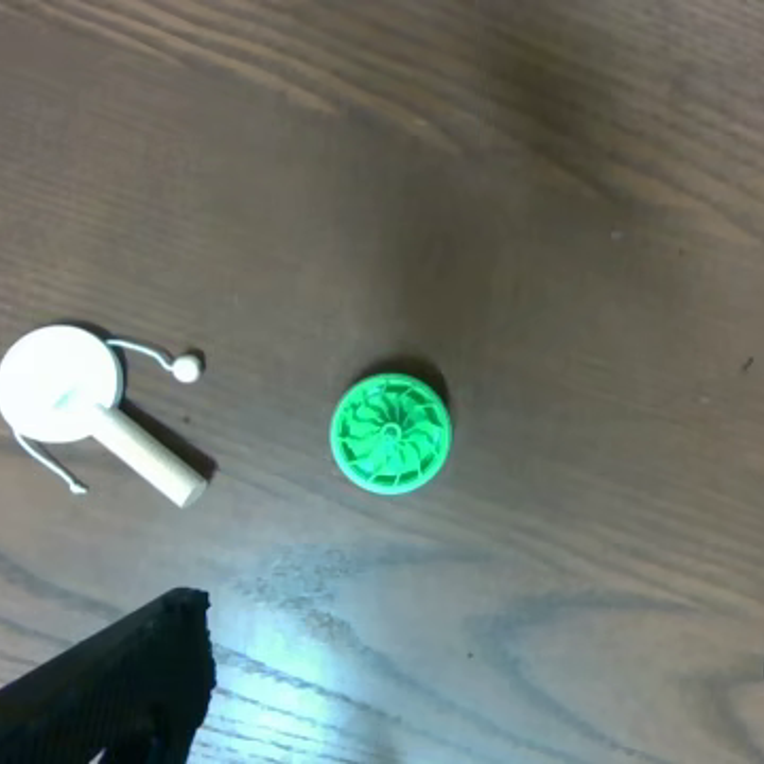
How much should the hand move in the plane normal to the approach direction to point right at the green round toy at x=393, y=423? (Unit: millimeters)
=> left by 37, then down by 74
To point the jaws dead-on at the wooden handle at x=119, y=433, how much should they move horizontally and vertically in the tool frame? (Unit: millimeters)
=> left by 154, then down by 77
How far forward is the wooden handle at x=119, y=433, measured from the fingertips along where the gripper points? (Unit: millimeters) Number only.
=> 183
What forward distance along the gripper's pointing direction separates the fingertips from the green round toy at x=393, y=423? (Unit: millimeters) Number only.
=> 188
